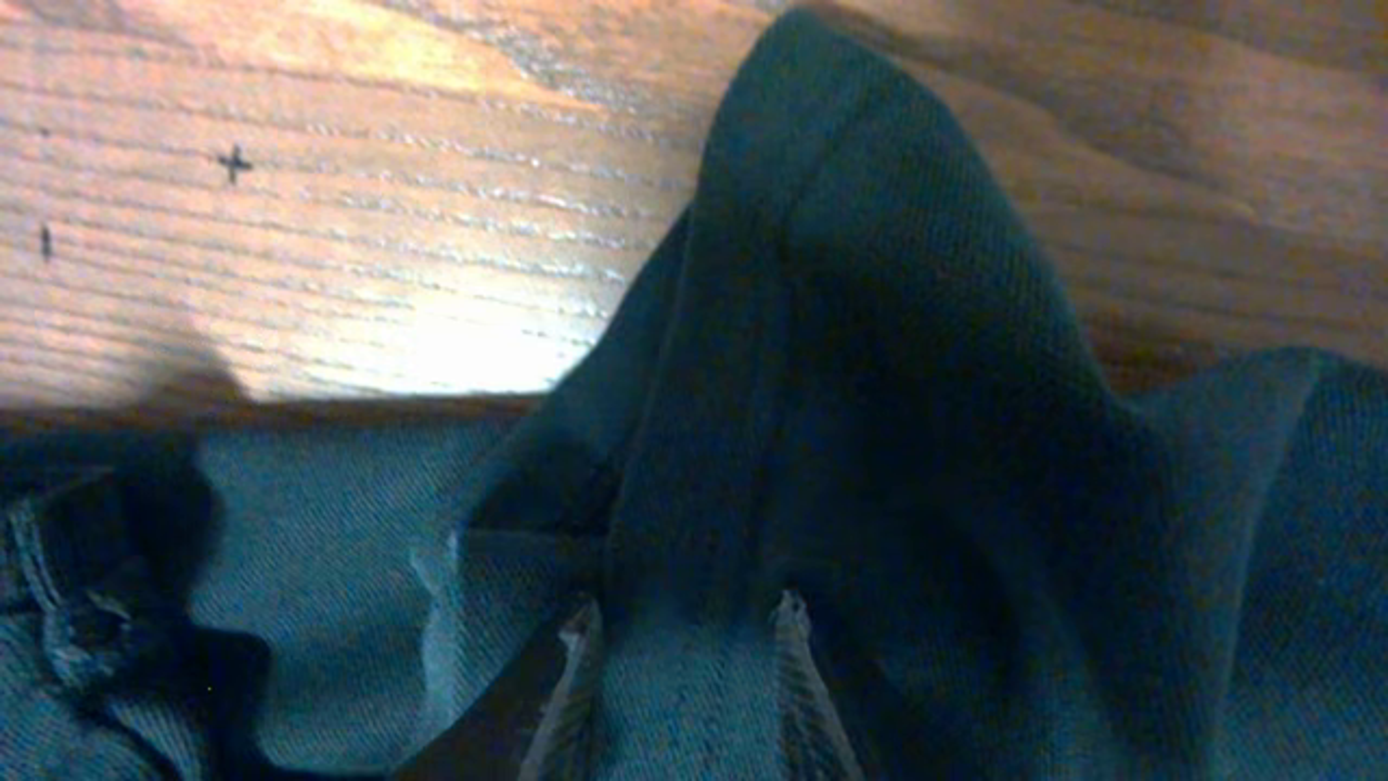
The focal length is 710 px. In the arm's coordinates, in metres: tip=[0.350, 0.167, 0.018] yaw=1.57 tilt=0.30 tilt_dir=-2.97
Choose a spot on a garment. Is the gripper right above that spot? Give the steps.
Garment: at (836, 437)
Where the gripper would land: (687, 632)
Offset right in the image: about 0.021 m
Offset up in the image: about 0.026 m
Image right, in the arm's axes = (cos(yaw), sin(yaw)) = (cos(1.57), sin(1.57)) = (0.001, 1.000)
Image up, in the arm's axes = (-sin(yaw), cos(yaw)) = (-1.000, 0.001)
Move = offset right * image right + offset up * image up = 0.021 * (0.001, 1.000) + 0.026 * (-1.000, 0.001) = (-0.026, 0.021) m
Goal = tip + move = (0.350, 0.167) + (-0.026, 0.021) = (0.324, 0.188) m
Distance to move = sqrt((-0.026)^2 + 0.021^2) = 0.033 m
Lined up (within 0.02 m)? 0.033 >= 0.02, so no
